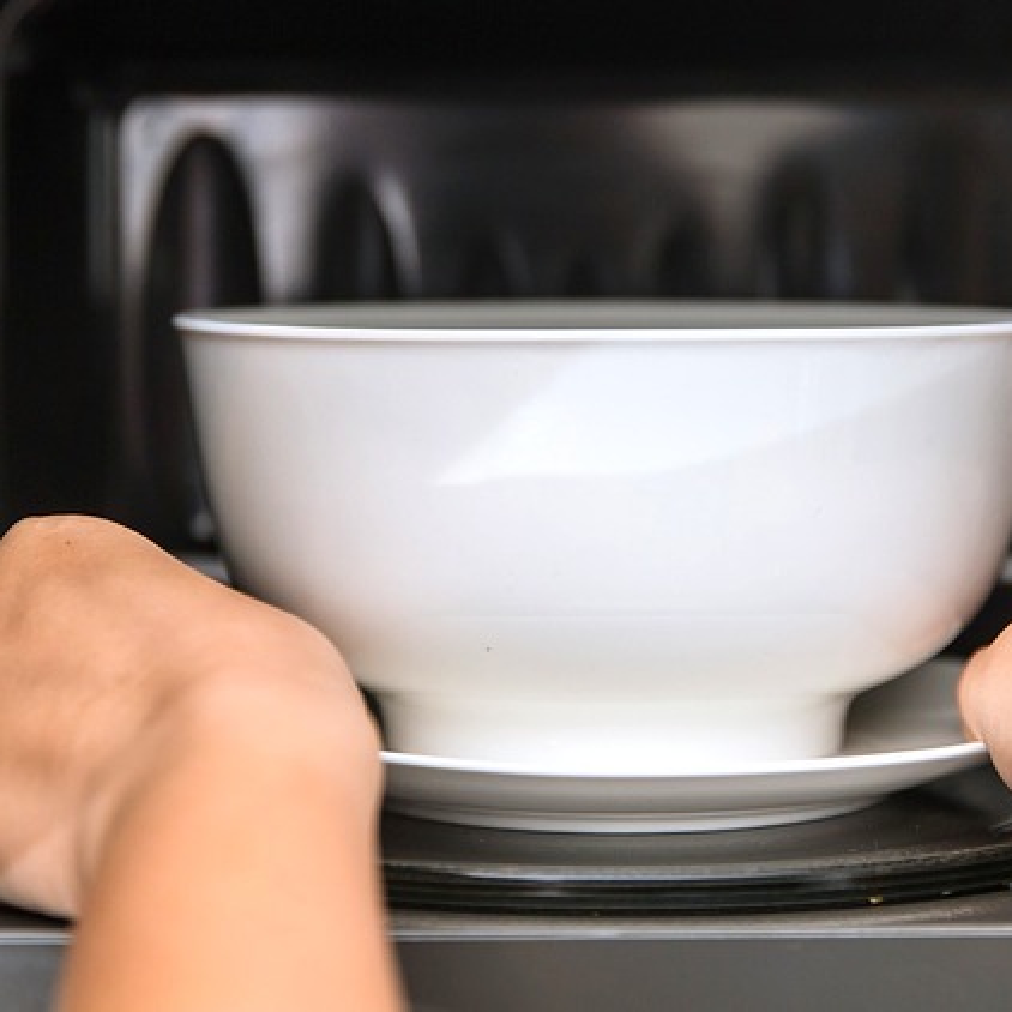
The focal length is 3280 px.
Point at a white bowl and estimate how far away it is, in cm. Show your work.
Position in the image: (615, 511)
Edge pixels: (212, 504), (1010, 511)
Span in the image = sqrt((1010 - 212)**2 + (511 - 504)**2) = 798 px
Real span ~ 16.8 cm
Depth = focal length * real span / span in the image = 3280 * 16.8 / 798 = 69.1 cm
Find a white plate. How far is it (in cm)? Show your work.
Position in the image: (708, 799)
Edge pixels: (396, 809), (982, 747)
Span in the image = sqrt((982 - 396)**2 + (809 - 747)**2) = 589 px
Real span ~ 12.6 cm
Depth = focal length * real span / span in the image = 3280 * 12.6 / 589 = 70.2 cm
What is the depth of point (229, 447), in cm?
72.0
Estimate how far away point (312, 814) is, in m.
0.612
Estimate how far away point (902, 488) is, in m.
0.697
